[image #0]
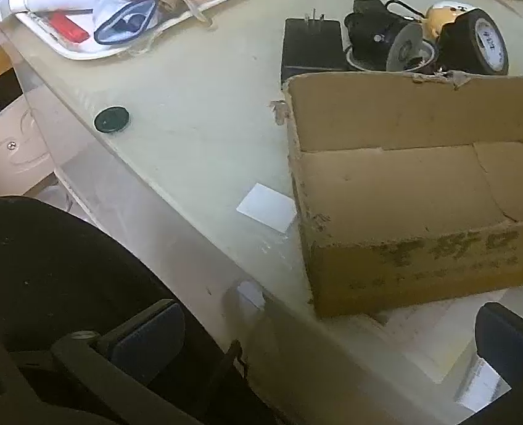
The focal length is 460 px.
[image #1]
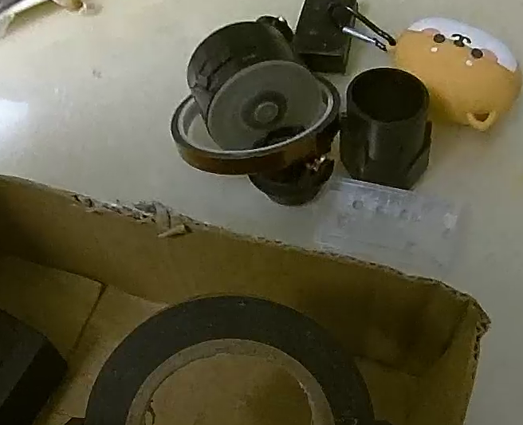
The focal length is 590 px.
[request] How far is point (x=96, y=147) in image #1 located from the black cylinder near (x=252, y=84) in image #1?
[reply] Roughly 0.110m in a straight line.
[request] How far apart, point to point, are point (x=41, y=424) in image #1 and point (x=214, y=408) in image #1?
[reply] Somewhere around 0.077m.
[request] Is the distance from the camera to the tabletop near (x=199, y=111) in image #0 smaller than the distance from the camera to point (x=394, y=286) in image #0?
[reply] No.
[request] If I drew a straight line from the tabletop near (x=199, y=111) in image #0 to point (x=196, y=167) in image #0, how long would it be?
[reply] Approximately 0.063m.
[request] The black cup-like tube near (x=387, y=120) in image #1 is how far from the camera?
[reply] That's 0.259m.
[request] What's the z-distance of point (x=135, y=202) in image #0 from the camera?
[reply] Its depth is about 0.388m.
